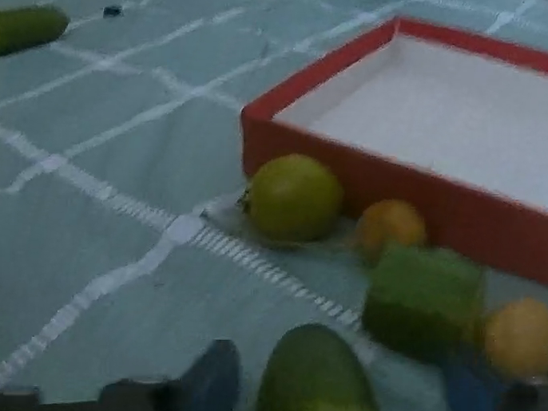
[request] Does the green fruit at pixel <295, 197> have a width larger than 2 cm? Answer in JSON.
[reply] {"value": true}
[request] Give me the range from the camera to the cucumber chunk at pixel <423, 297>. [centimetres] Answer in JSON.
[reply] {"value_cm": 17.4}
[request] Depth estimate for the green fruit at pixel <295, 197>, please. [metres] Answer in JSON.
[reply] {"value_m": 0.218}
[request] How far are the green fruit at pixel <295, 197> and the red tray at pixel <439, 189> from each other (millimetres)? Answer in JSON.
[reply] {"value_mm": 54}
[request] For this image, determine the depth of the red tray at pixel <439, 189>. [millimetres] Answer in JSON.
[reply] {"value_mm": 223}
